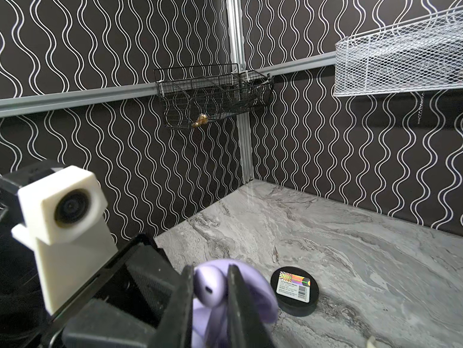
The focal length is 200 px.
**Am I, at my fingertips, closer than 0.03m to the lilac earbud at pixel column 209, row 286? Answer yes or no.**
yes

